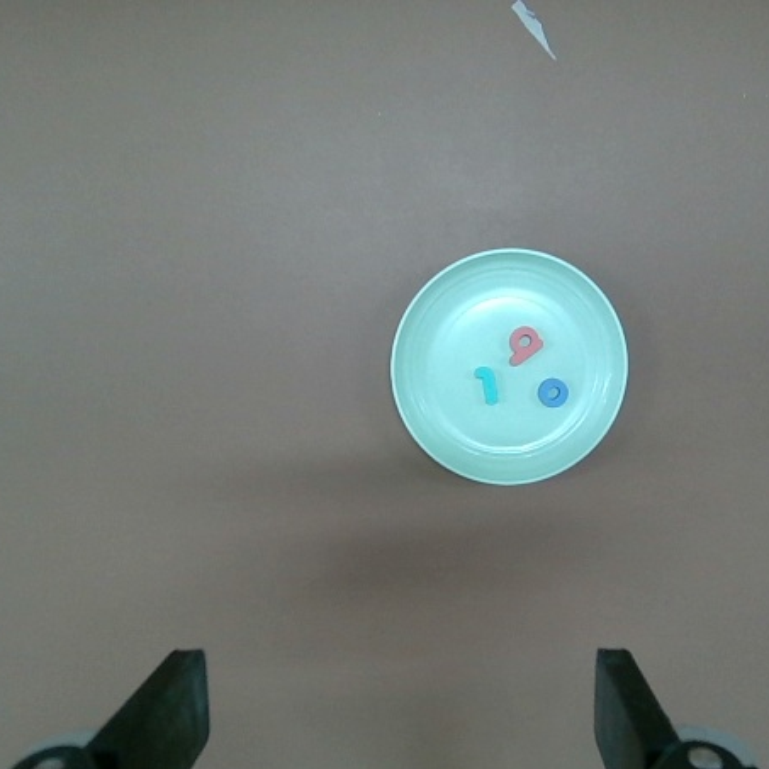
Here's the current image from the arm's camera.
1. Let's figure out how wide the green plate at (510,355) is. Tell me briefly.
About 0.197 meters.
